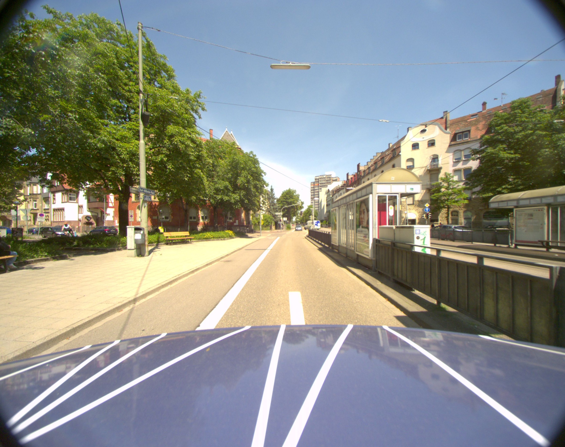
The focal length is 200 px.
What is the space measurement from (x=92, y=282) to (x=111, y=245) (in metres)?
6.48

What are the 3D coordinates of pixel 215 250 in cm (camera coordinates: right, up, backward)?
(-422, -153, -1226)

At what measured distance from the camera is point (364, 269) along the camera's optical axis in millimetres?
6294

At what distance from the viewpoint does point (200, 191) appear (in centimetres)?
1589

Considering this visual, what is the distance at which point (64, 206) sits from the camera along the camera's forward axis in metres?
41.1

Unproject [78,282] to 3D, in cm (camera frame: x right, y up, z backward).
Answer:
(-551, -153, -533)

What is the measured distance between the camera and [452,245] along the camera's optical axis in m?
13.0

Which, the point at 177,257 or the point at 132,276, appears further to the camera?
the point at 177,257

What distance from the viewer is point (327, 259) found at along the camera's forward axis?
30.1 ft

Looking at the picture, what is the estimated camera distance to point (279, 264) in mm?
8246

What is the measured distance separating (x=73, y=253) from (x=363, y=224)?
47.3 ft

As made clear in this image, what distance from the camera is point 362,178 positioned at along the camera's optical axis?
59.0 m

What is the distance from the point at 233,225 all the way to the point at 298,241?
22675 mm

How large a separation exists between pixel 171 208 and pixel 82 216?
82.9 ft

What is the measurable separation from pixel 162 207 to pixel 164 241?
22.8 metres

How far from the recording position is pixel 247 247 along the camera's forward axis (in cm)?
1488

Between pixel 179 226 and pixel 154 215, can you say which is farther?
pixel 179 226

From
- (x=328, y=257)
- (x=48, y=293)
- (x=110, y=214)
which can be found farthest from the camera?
(x=110, y=214)

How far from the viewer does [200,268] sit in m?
7.41

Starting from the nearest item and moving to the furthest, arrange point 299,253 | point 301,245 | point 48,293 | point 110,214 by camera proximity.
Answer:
point 48,293, point 299,253, point 301,245, point 110,214

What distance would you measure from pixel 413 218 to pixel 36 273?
150ft

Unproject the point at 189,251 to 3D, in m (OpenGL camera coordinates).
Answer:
(-5.38, -1.49, -11.32)

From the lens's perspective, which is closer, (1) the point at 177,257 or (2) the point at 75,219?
(1) the point at 177,257
